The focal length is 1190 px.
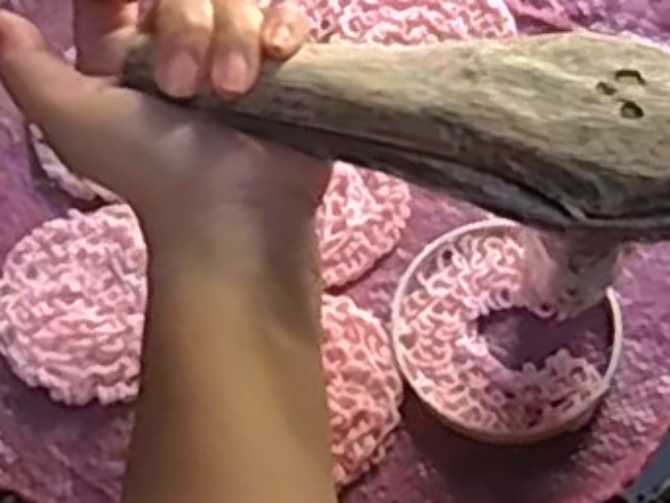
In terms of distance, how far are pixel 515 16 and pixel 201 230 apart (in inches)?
8.34

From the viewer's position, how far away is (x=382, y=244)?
0.482 meters

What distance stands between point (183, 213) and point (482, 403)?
141 millimetres

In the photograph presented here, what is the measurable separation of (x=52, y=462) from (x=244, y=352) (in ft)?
0.398

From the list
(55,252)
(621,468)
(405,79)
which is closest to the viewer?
(405,79)

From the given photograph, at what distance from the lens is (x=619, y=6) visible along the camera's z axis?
512 millimetres

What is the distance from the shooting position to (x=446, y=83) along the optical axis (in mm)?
368

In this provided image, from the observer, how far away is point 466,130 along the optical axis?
0.362 metres

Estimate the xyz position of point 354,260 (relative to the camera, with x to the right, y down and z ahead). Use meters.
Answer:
(0.009, 0.003, 0.479)

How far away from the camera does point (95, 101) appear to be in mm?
381

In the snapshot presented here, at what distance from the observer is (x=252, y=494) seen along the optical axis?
354 mm

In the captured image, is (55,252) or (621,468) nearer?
(621,468)

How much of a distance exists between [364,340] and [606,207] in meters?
0.136

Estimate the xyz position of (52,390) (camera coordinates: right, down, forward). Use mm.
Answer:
(-103, 50, 461)

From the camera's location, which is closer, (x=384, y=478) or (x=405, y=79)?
(x=405, y=79)

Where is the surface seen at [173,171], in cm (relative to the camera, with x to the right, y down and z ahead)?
(-4.9, -2.5, 37.6)

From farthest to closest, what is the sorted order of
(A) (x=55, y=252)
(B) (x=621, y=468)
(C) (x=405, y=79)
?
(A) (x=55, y=252) → (B) (x=621, y=468) → (C) (x=405, y=79)

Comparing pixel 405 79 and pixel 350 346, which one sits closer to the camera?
pixel 405 79

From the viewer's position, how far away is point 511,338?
459mm

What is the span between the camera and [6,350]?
46.8 centimetres

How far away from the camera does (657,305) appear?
45.8cm

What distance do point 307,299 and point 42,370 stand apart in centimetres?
12.7

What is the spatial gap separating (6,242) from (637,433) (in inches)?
10.21
